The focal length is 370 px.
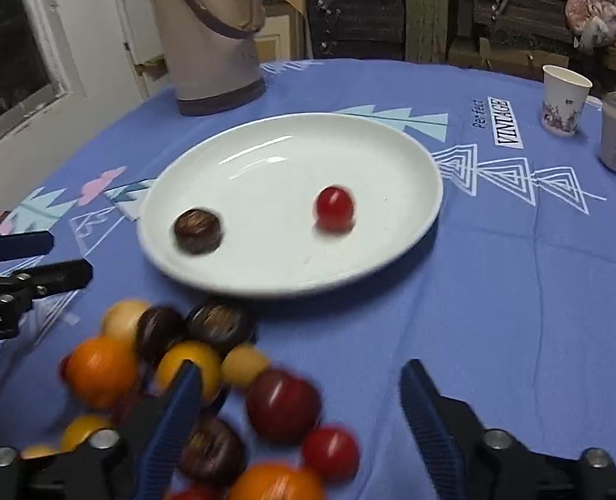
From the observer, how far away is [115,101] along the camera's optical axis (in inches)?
54.12

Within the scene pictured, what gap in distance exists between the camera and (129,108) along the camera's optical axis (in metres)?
1.446

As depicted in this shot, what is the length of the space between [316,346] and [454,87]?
1.656 ft

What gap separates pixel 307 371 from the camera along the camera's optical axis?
0.212 metres

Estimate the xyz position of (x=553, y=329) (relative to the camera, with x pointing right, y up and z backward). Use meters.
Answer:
(0.166, -0.050, -0.204)

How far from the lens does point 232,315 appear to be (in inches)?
8.71

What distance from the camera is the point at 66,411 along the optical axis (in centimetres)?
20.0

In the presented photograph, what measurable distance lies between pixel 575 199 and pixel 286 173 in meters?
0.298

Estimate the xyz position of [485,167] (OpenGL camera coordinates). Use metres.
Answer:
(0.186, 0.089, -0.350)

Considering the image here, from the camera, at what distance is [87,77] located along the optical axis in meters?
1.213

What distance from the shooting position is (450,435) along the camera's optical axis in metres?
0.069

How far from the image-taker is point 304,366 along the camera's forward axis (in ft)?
0.706

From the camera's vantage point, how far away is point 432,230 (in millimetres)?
288

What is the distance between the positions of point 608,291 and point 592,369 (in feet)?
0.255

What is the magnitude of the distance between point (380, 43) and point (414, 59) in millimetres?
147

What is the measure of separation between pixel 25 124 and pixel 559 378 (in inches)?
63.64

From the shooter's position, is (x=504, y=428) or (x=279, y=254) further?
(x=279, y=254)

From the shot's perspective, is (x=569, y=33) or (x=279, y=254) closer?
(x=279, y=254)

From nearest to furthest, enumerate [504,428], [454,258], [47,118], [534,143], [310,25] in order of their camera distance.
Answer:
1. [504,428]
2. [454,258]
3. [534,143]
4. [47,118]
5. [310,25]

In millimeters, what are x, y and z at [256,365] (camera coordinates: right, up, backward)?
(-28, -64, -195)

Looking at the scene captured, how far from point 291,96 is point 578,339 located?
52.0 cm

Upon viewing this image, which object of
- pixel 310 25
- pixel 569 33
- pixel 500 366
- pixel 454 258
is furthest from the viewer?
pixel 310 25

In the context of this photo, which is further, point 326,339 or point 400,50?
point 400,50
